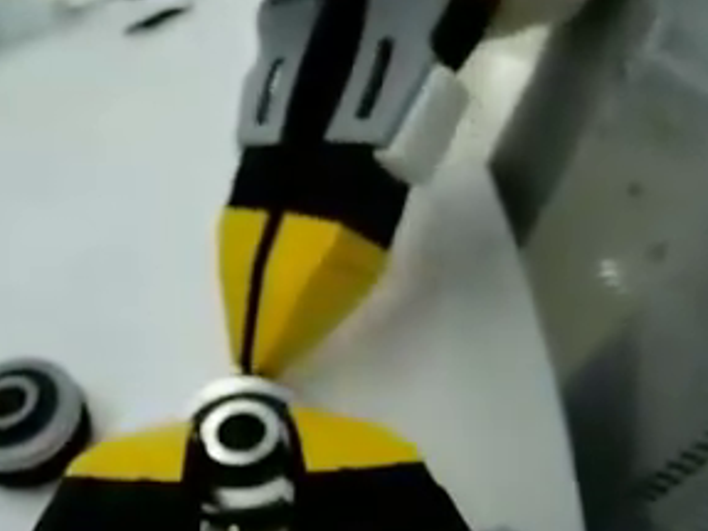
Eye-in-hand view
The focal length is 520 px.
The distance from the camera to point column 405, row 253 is 22 centimeters.
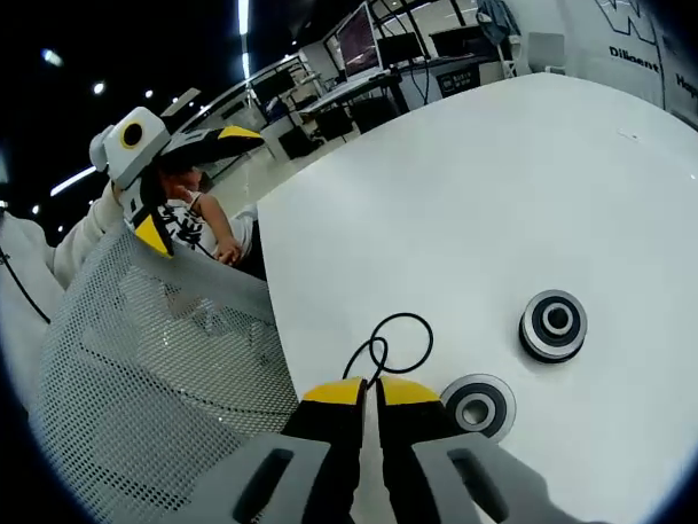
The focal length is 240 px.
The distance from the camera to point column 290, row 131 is 319 centimeters.
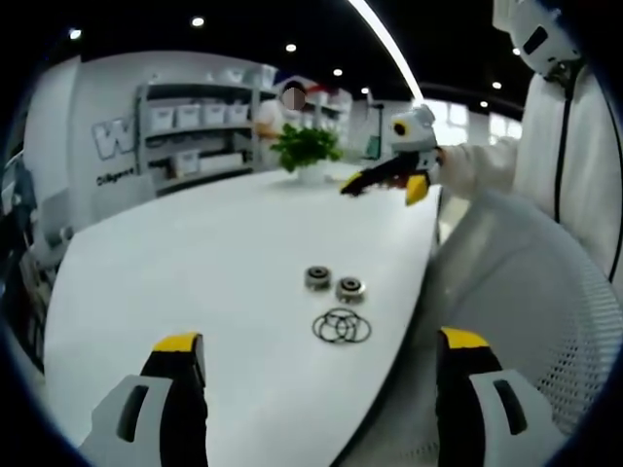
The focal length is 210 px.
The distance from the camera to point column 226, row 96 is 211 centimeters.
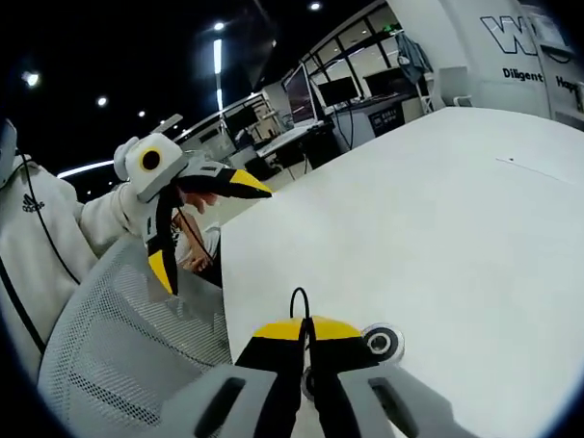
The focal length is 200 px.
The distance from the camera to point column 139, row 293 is 20 centimeters.
